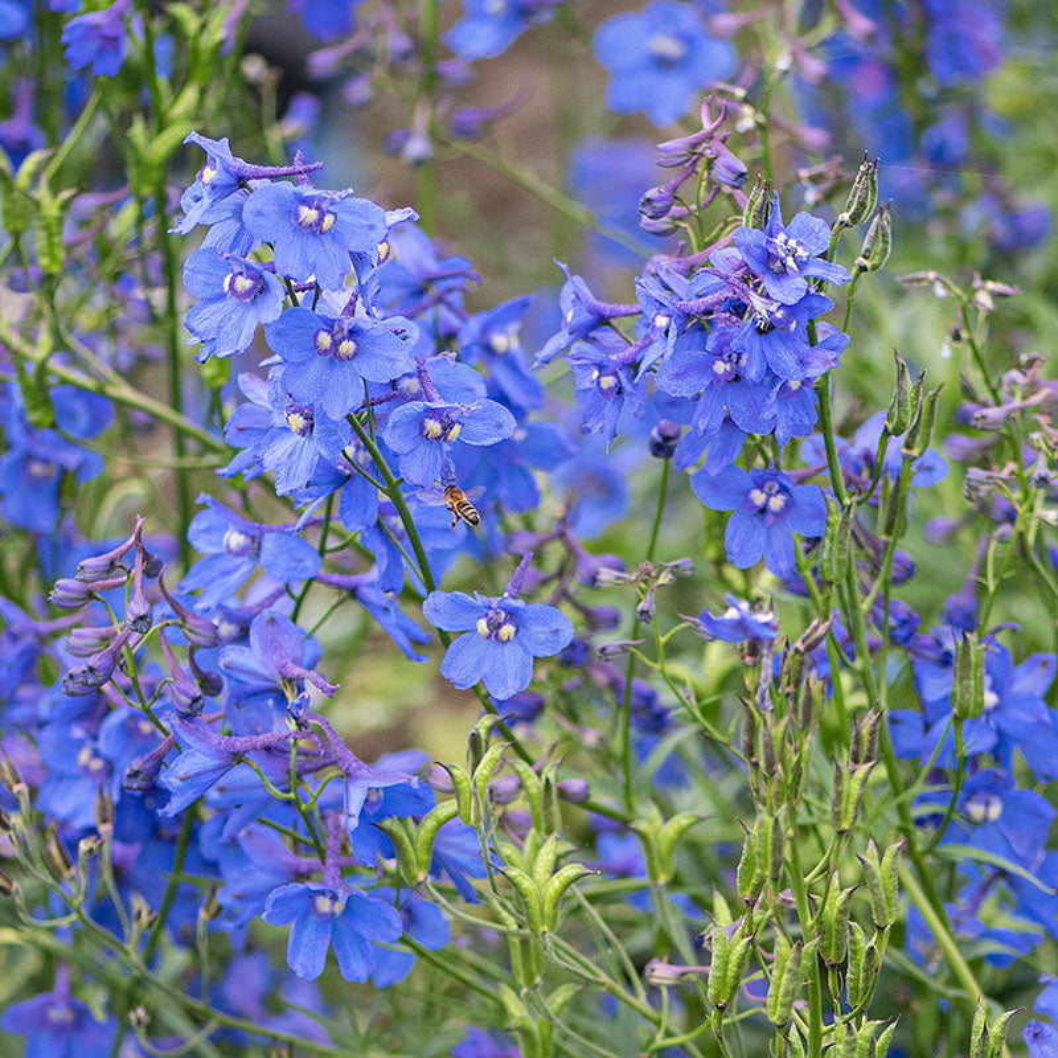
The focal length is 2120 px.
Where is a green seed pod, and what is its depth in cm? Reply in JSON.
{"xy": [968, 677], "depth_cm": 49.2}
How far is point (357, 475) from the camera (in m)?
0.49
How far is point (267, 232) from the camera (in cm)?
45.3
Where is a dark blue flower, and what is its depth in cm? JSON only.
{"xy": [339, 355], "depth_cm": 45.7}
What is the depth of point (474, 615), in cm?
48.7
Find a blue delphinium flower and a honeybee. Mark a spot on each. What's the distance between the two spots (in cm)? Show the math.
Blue delphinium flower: pixel (495, 639), depth ~ 49.1 cm
Honeybee: pixel (455, 501), depth ~ 48.8 cm
Offset in the image plane ~ 3.3 cm
Depth offset = 49.1 - 48.8 = 0.3 cm
Distance = sqrt(offset in the image plane**2 + depth offset**2) = sqrt(3.3**2 + 0.3**2) = 3.3 cm
